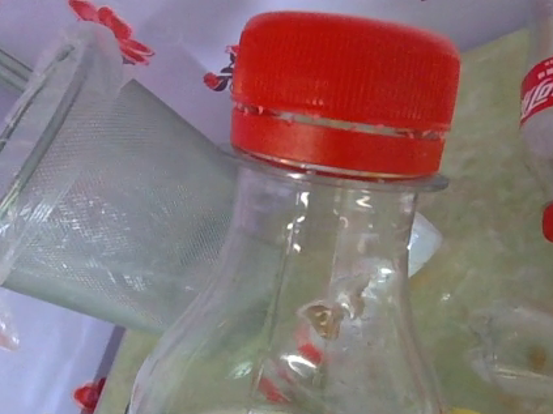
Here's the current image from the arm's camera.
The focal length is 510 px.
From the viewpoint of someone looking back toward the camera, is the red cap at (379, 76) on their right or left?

left

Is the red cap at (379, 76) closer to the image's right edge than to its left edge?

yes

